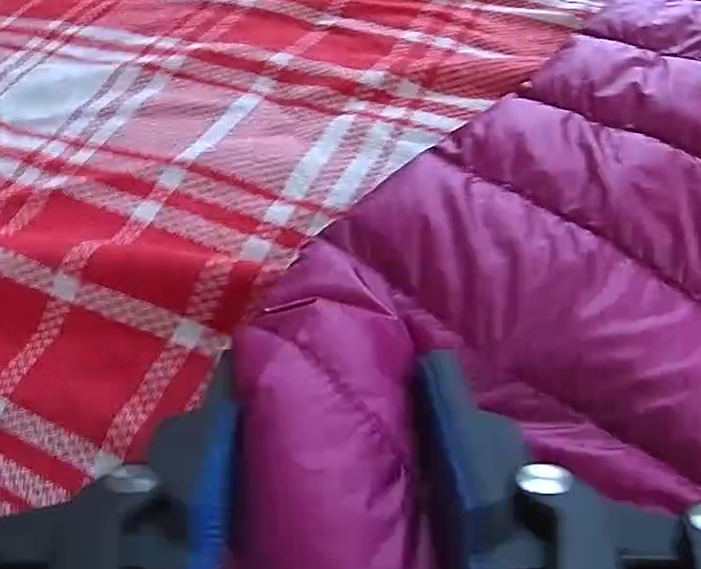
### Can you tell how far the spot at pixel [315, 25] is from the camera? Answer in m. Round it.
0.22 m

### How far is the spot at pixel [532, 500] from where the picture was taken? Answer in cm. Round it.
7 cm

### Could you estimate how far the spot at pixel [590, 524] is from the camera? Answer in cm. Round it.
7 cm

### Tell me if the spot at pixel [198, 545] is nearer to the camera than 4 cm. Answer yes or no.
no

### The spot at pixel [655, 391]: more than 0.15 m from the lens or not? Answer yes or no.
no

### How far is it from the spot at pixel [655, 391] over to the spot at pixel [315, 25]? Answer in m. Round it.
0.19 m

